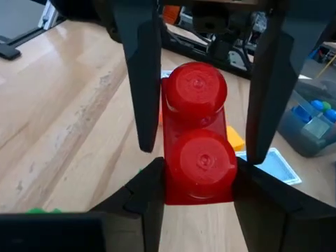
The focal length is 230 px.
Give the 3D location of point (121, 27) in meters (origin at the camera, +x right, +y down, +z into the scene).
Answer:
(-0.019, -0.040, 0.093)

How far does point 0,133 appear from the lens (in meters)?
0.259

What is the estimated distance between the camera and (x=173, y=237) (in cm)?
22.8

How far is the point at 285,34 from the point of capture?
87mm

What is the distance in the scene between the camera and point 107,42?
49.4 centimetres

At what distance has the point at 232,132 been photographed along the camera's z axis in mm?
334

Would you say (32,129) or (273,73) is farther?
(32,129)

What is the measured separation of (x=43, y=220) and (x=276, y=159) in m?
0.356

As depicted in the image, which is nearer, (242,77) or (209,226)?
(209,226)

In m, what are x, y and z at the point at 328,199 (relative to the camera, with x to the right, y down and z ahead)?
(0.245, 0.111, 0.334)

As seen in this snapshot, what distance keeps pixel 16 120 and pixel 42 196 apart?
0.368 ft

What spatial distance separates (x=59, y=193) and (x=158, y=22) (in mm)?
201

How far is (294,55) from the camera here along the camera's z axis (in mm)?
87

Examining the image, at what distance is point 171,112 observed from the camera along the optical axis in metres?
0.103

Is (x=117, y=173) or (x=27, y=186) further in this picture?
(x=117, y=173)

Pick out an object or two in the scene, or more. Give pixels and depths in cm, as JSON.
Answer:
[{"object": "red two-stud plastic brick", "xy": [196, 133], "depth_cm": 8.9}]

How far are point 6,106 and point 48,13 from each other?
0.878 ft

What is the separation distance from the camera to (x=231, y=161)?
0.279 ft
